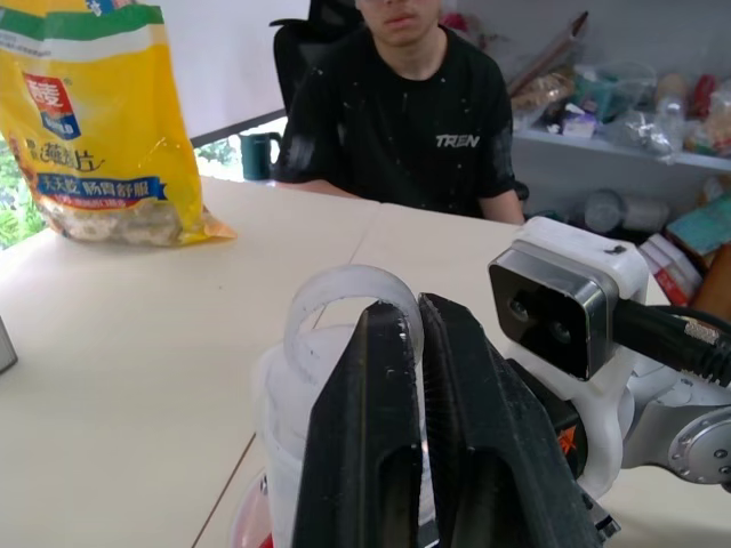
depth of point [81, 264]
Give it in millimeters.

470 millimeters

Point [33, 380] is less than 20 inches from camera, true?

yep

